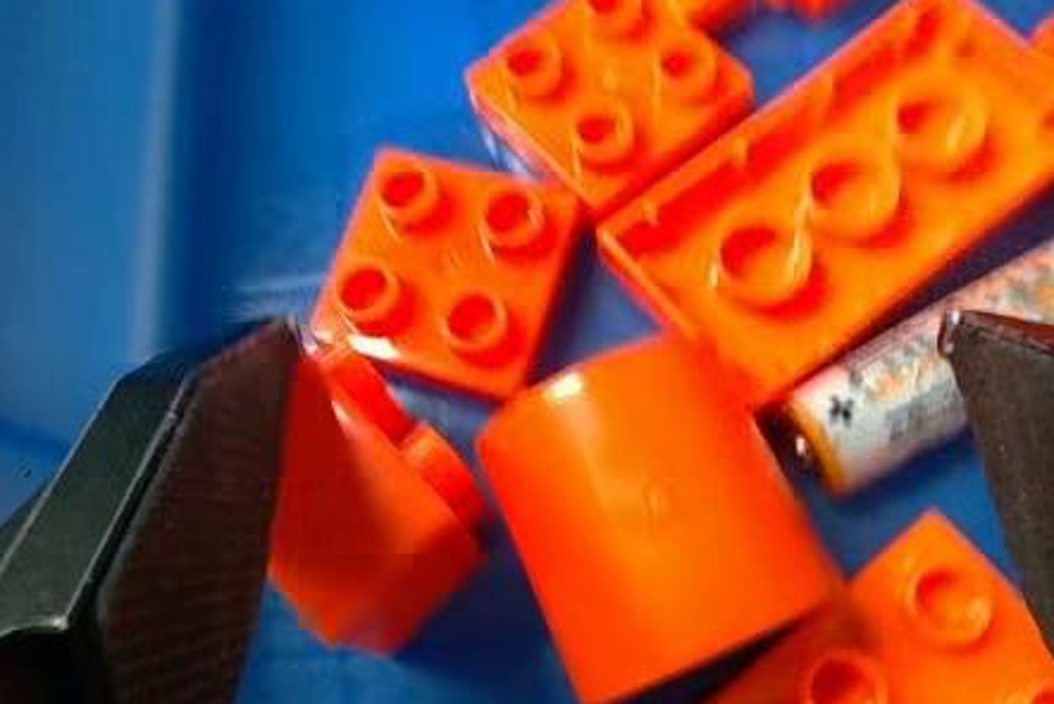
Find the true width of the round orange block.
Answer: About 1.1 inches across.
